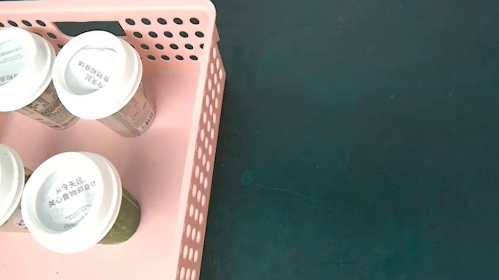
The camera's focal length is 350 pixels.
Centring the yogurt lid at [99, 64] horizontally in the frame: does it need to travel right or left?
right

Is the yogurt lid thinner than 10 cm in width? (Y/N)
Y.

